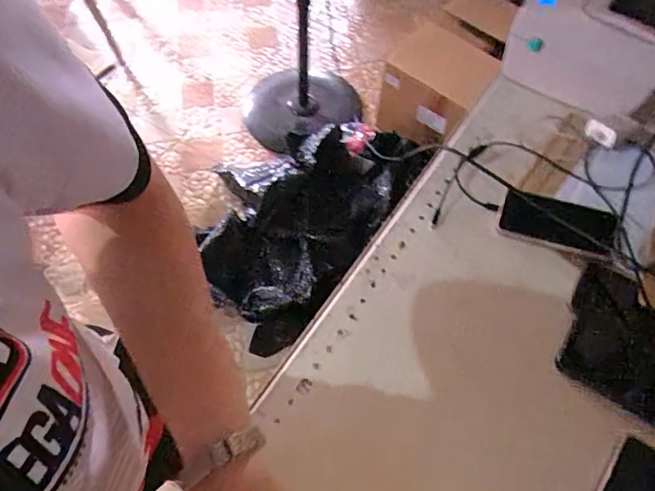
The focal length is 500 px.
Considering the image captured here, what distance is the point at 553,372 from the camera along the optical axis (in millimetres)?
578

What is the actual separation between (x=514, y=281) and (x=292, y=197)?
3.053ft

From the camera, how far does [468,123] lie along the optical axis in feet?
2.63

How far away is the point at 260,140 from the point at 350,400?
4.652ft

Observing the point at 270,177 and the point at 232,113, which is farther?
the point at 232,113

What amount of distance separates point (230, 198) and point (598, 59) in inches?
45.97

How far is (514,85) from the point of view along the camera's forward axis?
33.69 inches

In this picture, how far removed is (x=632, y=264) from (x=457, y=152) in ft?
0.92

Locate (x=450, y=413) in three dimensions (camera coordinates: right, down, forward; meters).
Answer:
(0.139, 0.191, 0.565)

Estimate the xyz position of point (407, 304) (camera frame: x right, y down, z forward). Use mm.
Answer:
(101, 75, 630)

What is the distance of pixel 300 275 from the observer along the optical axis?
57.56 inches

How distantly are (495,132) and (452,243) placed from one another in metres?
0.21

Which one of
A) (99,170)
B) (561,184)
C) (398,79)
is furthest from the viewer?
(398,79)

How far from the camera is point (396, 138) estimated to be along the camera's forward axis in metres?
1.58

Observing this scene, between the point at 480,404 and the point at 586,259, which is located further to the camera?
the point at 586,259

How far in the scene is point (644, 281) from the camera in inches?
24.06

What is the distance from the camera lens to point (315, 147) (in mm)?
1536

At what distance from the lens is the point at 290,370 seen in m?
0.59

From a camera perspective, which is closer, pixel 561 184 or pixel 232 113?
pixel 561 184

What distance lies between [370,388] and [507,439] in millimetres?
158

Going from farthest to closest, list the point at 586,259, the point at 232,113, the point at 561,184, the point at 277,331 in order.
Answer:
the point at 232,113 > the point at 277,331 > the point at 561,184 > the point at 586,259

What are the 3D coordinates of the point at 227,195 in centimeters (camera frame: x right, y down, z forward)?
(-33.3, -16.7, 165.8)

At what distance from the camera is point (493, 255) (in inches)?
26.25
